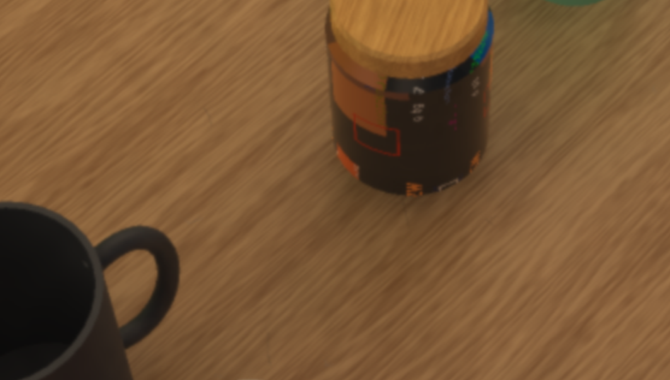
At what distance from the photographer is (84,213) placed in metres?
0.853

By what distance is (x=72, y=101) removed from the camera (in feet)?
2.918

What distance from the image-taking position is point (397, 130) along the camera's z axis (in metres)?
0.800

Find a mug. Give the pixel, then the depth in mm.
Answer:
(9, 326), 792 mm

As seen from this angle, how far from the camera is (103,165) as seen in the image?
2.846ft

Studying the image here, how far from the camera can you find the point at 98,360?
0.703 metres

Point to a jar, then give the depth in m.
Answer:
(409, 67), 0.766 m

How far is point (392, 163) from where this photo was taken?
823 millimetres
